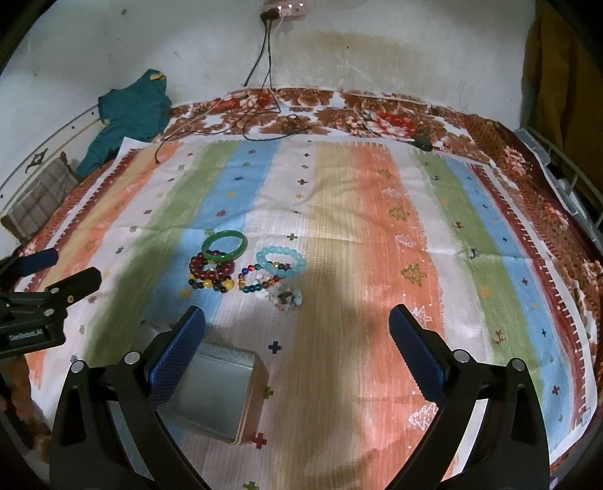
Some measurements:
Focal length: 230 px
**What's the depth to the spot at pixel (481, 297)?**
11.1 inches.

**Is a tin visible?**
Yes.

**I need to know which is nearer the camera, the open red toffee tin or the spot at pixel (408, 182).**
Not in frame.

